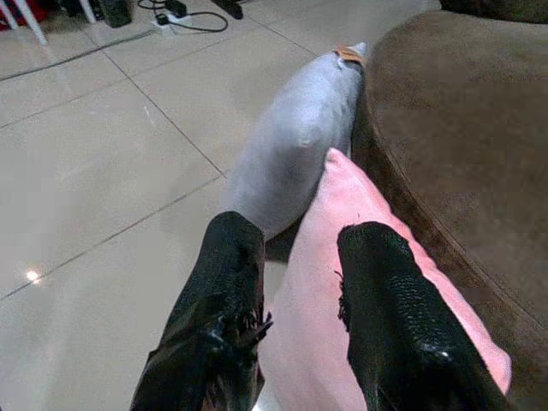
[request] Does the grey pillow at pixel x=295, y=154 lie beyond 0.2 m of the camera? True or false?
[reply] True
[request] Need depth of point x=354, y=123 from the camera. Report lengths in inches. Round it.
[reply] 19 in
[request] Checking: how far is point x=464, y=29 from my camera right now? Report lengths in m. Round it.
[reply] 0.47 m
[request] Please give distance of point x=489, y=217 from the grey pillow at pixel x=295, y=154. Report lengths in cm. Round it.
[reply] 22 cm
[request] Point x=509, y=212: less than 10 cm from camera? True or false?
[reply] False
